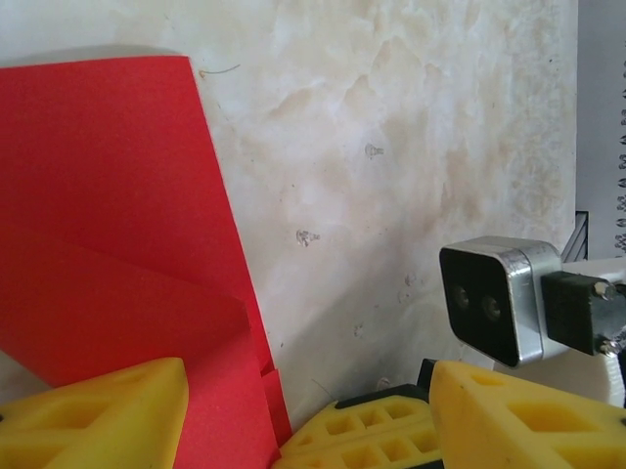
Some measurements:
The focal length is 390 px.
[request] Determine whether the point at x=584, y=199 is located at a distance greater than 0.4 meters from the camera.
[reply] yes
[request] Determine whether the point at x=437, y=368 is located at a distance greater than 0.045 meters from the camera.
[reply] yes
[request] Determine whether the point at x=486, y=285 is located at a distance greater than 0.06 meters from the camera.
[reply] yes
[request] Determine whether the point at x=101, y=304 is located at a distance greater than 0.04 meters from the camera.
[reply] yes
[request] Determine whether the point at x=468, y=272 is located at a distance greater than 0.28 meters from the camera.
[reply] no
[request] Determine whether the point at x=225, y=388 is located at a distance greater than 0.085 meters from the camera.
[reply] yes
